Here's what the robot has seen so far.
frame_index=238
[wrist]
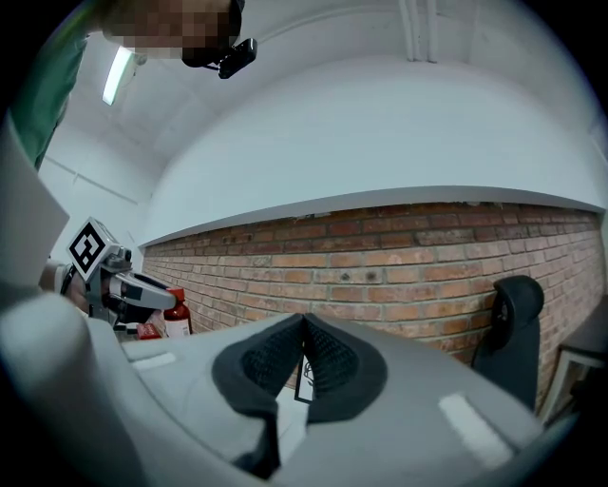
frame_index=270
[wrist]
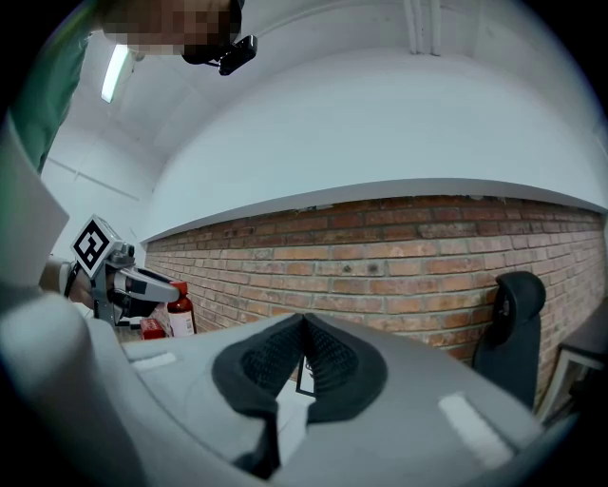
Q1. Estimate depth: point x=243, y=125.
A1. approx. 29.9 inches

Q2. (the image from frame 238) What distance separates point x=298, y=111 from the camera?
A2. approx. 24.0 inches

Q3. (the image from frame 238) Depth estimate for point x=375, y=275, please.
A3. approx. 17.1 inches

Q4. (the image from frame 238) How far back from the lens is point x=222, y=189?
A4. approx. 25.8 inches

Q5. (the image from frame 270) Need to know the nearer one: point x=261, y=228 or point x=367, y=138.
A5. point x=367, y=138

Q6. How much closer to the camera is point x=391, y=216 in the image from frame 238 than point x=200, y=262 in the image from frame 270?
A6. 13.9 inches

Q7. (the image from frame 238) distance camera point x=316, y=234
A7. approx. 21.7 inches

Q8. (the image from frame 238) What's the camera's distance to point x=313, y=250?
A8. approx. 21.2 inches

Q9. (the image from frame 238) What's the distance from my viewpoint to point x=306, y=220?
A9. approx. 23.0 inches

